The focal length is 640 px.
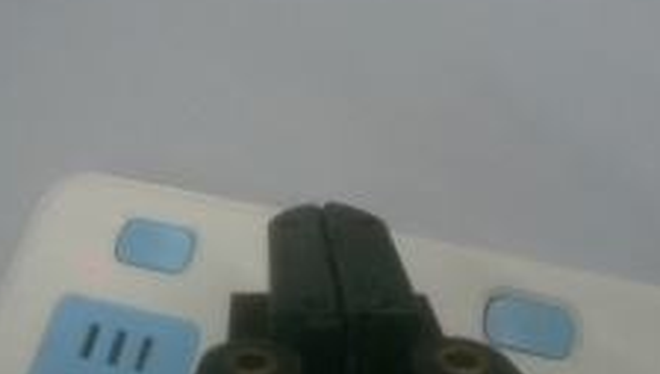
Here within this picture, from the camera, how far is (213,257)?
14.4 cm

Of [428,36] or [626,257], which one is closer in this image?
[626,257]

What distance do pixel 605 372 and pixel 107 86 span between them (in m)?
0.161

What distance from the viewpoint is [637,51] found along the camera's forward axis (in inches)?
8.45

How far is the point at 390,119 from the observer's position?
0.200 m

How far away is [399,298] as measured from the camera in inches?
3.28

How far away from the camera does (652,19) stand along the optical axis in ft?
0.725

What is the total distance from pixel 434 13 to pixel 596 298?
115 mm

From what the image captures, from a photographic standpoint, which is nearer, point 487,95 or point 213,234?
point 213,234

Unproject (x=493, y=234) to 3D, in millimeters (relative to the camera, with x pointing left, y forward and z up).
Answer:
(-45, 183, -13)

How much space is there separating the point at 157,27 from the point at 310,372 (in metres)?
0.165

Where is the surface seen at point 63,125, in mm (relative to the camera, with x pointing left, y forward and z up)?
(84, 195, 20)

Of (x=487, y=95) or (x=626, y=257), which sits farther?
(x=487, y=95)

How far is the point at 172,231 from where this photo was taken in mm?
147

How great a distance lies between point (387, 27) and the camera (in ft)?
0.711

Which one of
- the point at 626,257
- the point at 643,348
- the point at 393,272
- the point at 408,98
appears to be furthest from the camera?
the point at 408,98

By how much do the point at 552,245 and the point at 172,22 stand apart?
13.9cm

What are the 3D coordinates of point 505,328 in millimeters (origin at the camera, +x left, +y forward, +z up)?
(-37, 139, -30)

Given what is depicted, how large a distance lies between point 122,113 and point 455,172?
0.340ft

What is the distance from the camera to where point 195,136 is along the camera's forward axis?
19.4cm

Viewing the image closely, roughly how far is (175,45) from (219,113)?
0.104 feet

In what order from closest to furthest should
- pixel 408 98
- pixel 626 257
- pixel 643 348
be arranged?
1. pixel 643 348
2. pixel 626 257
3. pixel 408 98

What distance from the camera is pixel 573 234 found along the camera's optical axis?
0.603ft
